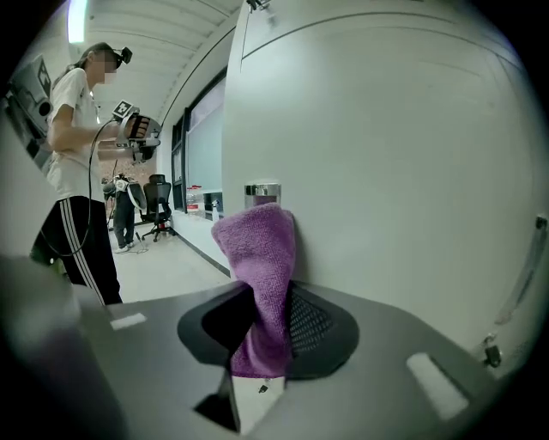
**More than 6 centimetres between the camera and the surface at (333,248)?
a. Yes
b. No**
a.

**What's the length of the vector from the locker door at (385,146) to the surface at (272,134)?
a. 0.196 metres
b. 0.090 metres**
b.

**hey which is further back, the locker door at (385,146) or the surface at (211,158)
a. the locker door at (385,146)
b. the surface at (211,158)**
b.

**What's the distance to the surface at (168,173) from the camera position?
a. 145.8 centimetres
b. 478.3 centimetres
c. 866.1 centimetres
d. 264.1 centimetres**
d.

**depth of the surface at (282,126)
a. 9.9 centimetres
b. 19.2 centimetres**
a.

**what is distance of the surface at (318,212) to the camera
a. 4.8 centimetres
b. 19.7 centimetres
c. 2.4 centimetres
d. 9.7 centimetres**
d.

